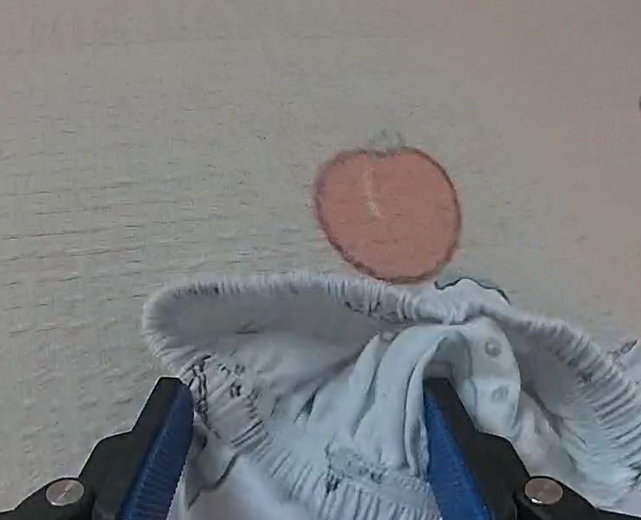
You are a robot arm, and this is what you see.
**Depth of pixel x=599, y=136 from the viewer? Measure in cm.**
approximately 23.3 cm

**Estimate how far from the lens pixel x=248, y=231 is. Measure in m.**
approximately 0.177 m

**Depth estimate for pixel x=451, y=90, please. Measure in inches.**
approximately 8.7 in

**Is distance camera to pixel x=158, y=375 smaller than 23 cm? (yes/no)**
yes

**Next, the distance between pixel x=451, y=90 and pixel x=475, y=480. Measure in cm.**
approximately 18.2 cm

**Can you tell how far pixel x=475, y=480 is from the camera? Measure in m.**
approximately 0.082 m

